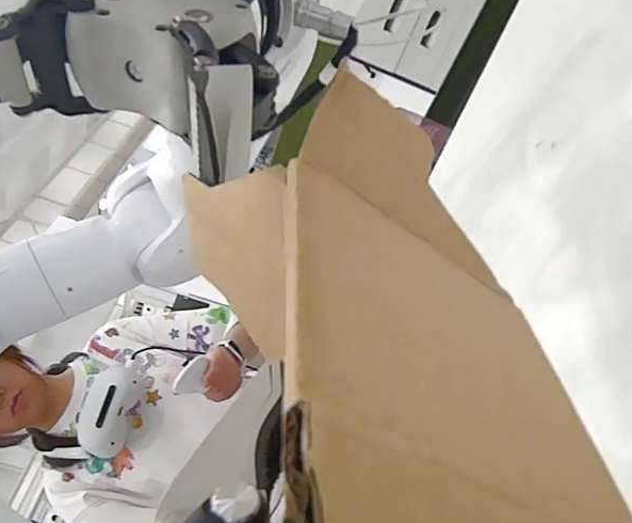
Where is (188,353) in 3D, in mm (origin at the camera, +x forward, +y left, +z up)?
(941, 245, -166)

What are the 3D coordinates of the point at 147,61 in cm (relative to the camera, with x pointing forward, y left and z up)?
(20.9, 6.6, 7.8)

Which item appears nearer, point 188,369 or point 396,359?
point 396,359

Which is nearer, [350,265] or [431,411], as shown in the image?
[431,411]

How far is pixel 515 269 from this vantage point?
36.7 centimetres

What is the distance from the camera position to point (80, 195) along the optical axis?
6024 mm

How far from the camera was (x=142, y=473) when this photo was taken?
83.4cm

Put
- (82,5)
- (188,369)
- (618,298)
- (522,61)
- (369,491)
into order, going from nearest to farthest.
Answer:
1. (369,491)
2. (82,5)
3. (618,298)
4. (522,61)
5. (188,369)

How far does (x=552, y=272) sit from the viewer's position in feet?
1.059

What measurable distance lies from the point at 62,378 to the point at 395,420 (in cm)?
95.9

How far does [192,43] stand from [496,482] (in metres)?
0.178

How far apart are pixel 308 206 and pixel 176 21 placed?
0.126 meters

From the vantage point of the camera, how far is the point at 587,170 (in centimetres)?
32.0

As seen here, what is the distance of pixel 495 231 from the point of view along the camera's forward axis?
16.24 inches

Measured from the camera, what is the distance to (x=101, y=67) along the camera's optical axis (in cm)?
21.5

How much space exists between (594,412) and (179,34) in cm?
25.3

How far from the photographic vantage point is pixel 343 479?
57mm

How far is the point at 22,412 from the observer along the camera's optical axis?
0.816 meters

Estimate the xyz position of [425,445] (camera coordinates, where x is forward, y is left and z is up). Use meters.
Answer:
(0.068, -0.015, -0.025)

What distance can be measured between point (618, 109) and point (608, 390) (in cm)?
17.0

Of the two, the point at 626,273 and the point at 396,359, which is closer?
the point at 396,359

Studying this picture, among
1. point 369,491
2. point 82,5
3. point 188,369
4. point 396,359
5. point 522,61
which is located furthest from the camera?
point 188,369

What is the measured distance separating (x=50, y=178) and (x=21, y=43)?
671.8cm
